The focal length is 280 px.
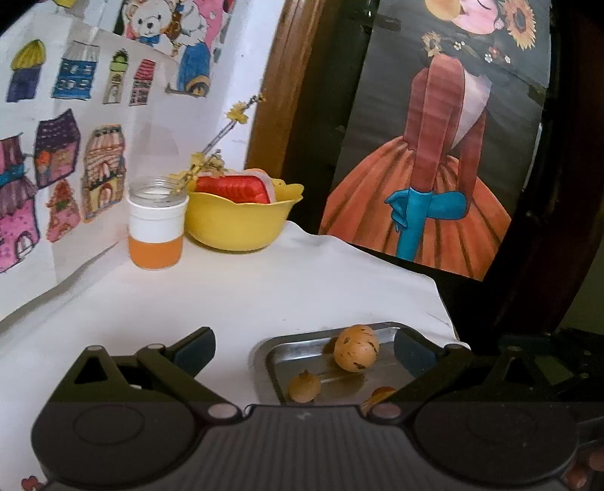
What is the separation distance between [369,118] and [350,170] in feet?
0.507

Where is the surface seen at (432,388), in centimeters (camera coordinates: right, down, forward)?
(3.7, 3.6, 6.8)

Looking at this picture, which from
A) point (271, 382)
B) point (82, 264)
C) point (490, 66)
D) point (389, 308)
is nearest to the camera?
point (271, 382)

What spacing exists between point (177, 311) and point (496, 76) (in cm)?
96.4

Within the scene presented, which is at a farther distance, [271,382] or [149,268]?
[149,268]

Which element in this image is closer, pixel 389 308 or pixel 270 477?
pixel 270 477

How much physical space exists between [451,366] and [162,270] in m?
0.352

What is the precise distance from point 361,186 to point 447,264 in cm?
37.7

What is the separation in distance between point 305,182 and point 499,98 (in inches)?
25.95

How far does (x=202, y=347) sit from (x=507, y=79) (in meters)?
0.976

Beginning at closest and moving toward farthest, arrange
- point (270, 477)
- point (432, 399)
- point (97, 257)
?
point (270, 477)
point (432, 399)
point (97, 257)

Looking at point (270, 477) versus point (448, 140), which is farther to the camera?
point (448, 140)

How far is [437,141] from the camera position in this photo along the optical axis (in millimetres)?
659

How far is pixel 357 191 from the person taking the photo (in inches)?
29.59

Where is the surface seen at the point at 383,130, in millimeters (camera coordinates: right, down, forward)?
(212, -351, 668)

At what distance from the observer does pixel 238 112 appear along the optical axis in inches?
13.02

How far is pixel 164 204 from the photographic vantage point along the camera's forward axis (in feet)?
0.981

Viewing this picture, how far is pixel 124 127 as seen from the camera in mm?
253

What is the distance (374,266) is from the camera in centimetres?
51.2

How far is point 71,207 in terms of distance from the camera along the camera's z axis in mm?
204

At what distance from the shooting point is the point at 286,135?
507mm

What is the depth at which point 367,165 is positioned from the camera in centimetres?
71.7

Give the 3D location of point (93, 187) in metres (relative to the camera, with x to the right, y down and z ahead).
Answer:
(-0.228, -0.081, 0.231)
